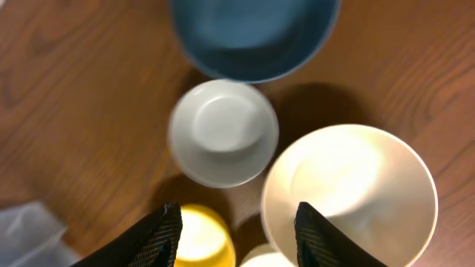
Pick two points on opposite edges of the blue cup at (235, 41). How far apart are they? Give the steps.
True size ~ 14.4 cm
Edges: (181, 41), (323, 41)
Size in pixels = 323 - 181 = 142 px
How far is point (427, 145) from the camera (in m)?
0.283
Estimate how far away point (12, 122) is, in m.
0.349
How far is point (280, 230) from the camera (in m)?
0.277
